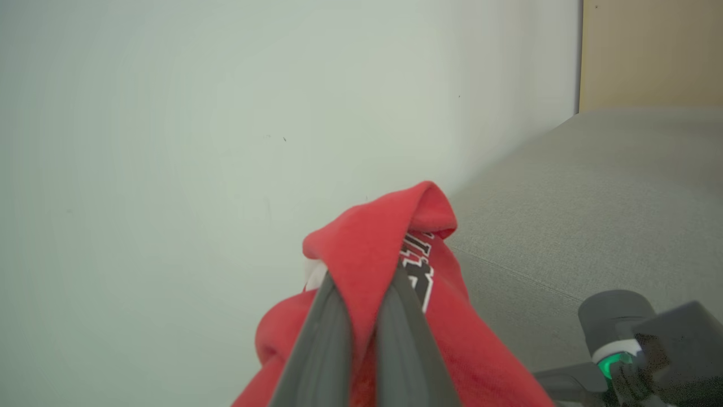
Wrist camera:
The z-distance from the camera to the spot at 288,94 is 56.4 cm.
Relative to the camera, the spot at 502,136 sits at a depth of 104.5 cm.
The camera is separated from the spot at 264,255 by 60.3 cm.
